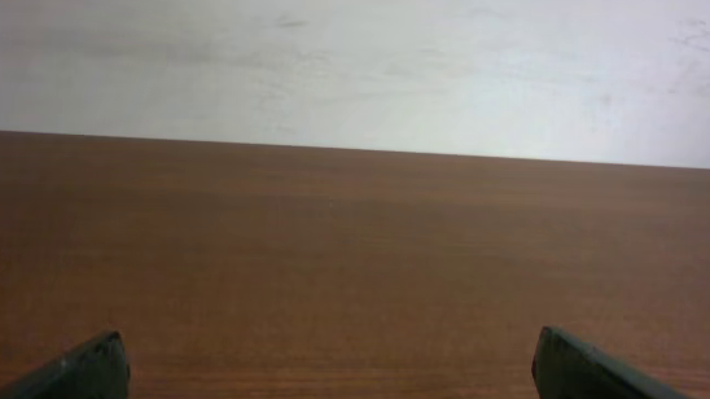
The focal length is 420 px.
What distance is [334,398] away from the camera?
0.271 meters

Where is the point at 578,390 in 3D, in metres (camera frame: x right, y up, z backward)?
(0.042, -0.036, -0.081)

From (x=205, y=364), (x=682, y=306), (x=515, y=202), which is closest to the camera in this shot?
(x=205, y=364)

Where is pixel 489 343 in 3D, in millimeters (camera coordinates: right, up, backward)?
(102, -111, -325)

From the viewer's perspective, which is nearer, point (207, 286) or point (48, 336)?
point (48, 336)

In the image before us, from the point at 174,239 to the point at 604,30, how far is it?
0.596 metres

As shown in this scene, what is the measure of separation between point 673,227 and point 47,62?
82.0 cm

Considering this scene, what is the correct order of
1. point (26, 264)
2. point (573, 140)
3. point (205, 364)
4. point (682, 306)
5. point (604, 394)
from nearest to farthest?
point (604, 394) < point (205, 364) < point (26, 264) < point (682, 306) < point (573, 140)

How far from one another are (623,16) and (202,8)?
547mm

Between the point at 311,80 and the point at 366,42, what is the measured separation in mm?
89

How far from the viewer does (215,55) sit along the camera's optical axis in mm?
554

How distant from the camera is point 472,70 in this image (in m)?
0.587

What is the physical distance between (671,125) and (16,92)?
0.946 meters

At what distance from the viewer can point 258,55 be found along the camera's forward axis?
557 mm

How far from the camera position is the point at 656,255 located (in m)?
0.456

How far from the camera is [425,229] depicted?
0.457 metres

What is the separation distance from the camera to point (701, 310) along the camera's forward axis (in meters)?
0.386

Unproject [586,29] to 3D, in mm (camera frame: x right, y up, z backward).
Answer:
(306, 226, -570)

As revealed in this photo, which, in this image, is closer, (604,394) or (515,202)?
(604,394)

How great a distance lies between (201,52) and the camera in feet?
1.806

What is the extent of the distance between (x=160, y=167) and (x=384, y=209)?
0.288 metres

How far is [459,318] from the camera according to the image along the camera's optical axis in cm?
34.7

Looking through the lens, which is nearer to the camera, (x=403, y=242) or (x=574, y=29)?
(x=403, y=242)
